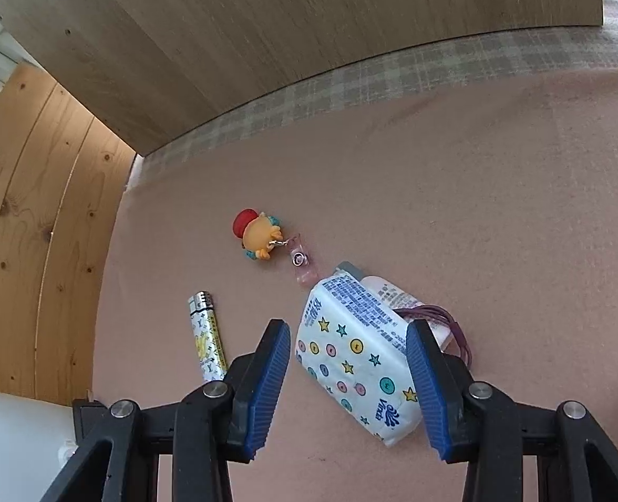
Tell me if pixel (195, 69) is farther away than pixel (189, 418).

yes

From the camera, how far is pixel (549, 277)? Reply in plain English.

It's roughly 4.8 inches from the lens.

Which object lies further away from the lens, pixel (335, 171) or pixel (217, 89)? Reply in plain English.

Probably pixel (217, 89).

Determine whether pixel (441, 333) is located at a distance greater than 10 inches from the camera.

no

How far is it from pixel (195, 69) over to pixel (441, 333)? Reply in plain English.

They're about 12.1 inches apart.

